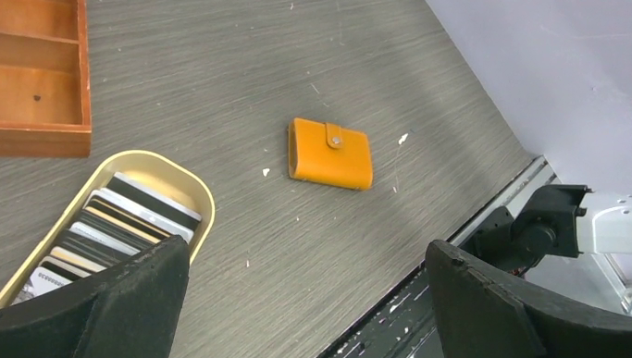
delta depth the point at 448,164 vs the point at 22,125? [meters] 0.316
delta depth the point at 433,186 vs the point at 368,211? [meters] 0.079
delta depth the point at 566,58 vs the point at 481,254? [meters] 0.135
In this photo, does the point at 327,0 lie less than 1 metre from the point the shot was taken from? Yep
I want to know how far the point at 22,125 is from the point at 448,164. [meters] 0.527
